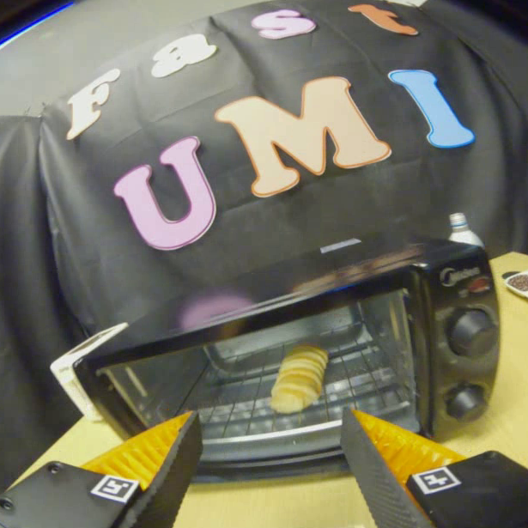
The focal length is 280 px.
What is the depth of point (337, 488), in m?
0.198
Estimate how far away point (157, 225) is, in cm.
68.0
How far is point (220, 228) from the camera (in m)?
0.654
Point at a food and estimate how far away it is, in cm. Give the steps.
Position in the image: (300, 379)
Edge pixels: (278, 373), (322, 387)
Apparent size = √((322 − 278)² + (387 − 373)²) = 46 px
Real size ≈ 4.4 cm
Distance = focal length × real size / apparent size = 280 × 4.4 / 46 = 26.8 cm
